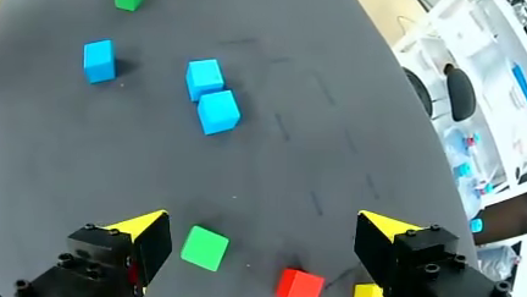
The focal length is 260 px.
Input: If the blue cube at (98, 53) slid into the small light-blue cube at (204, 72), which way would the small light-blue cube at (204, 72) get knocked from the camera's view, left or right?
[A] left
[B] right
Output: B
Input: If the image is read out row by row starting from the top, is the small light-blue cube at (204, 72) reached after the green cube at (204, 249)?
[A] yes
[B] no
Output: B
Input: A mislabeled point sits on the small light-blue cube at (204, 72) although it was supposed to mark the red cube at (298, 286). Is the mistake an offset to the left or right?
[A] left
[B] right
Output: A
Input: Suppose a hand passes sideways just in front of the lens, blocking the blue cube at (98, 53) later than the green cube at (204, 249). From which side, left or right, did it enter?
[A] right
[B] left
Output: A
